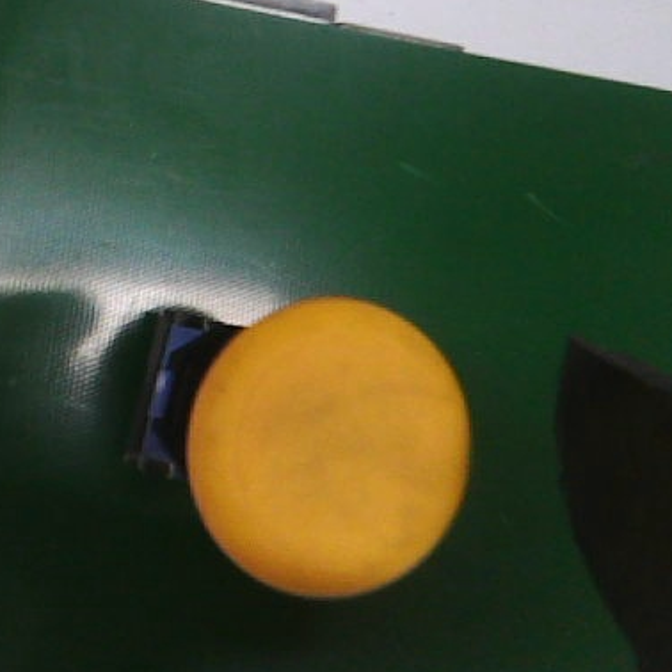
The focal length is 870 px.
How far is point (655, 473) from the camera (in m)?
0.086
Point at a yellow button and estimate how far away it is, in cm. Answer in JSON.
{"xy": [328, 429], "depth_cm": 11.5}
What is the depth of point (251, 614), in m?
0.182
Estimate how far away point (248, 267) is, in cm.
19.0
